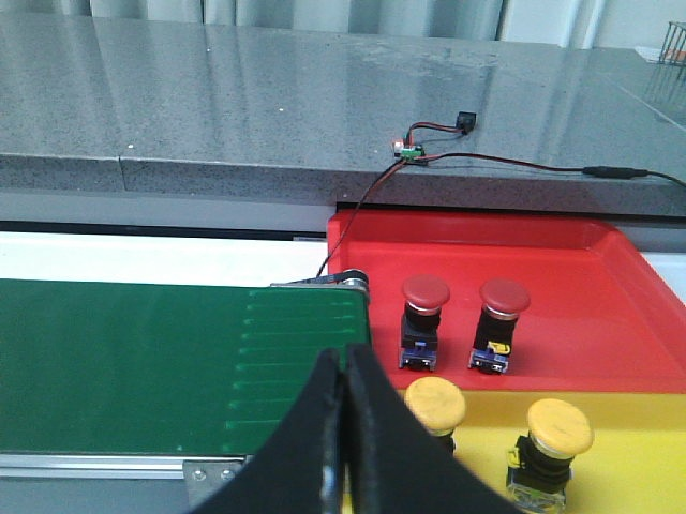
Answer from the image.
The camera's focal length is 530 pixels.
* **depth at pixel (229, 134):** 23.7 inches.
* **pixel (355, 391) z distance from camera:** 3.7 inches.
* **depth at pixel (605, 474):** 14.7 inches.
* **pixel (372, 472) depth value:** 2.8 inches.
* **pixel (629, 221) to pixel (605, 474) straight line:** 12.9 inches.
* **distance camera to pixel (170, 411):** 12.5 inches.
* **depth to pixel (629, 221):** 23.7 inches.
